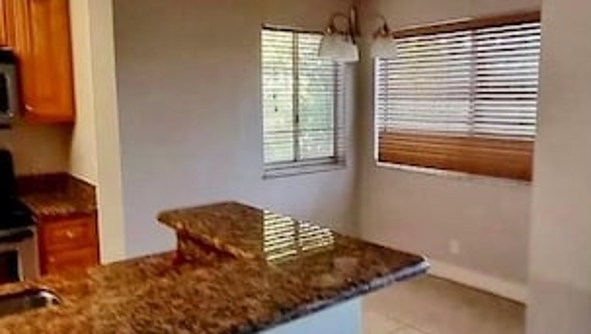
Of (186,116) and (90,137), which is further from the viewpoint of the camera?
(186,116)

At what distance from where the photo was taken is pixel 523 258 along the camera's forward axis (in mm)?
3770

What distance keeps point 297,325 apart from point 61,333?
0.49m

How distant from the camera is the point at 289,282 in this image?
1.17 m

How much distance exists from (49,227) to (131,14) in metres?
1.54

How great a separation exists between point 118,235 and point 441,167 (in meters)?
2.58

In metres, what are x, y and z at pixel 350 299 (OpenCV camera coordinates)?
(0.12, 0.29, 1.17)

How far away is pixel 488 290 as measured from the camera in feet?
13.2

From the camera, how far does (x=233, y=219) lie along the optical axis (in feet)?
5.66

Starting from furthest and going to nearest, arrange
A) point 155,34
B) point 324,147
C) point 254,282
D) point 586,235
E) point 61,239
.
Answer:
point 324,147 → point 155,34 → point 61,239 → point 586,235 → point 254,282

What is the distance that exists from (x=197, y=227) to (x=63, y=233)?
1.42m

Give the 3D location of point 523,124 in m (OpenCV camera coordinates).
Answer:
(1.60, -0.31, 3.68)

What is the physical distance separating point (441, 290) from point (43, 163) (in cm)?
297

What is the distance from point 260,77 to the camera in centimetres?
415

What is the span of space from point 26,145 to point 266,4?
2.06 meters

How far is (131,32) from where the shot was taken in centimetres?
346

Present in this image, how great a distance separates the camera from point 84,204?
282 cm

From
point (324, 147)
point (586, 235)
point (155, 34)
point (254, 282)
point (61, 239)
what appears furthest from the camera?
point (324, 147)

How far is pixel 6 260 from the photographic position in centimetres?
260

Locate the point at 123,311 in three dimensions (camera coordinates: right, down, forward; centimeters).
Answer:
(-33, 28, 102)

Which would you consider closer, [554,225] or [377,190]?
[554,225]

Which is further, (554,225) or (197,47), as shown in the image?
(197,47)

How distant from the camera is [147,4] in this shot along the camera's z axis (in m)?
3.50
